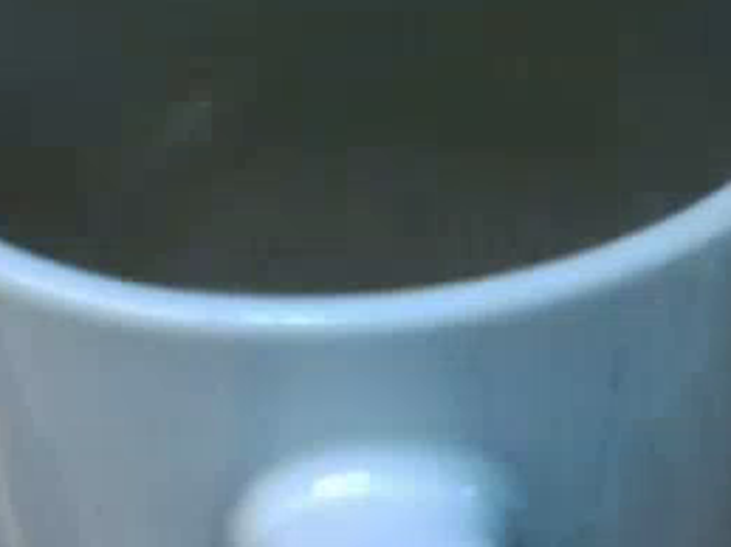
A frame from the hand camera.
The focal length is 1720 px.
What's the straight distance from the spot at pixel (x=134, y=449) over to the spot at pixel (x=526, y=164)? In centimeters, please. Digits only.
7.6
Please tell me the depth of the spot at pixel (x=134, y=449) as seen from the camera. In centimeters, please. Digits only.
11.6
What's the z-distance of the spot at pixel (x=405, y=469) from the camera? In centimeters, please. Digits only.
11.1
What's the camera depth reading for the spot at pixel (x=15, y=83)? In centimeters, please. Digits only.
16.1
camera to the spot at pixel (x=261, y=435) distance pls
In centimeters, please. Digits only.
11.2
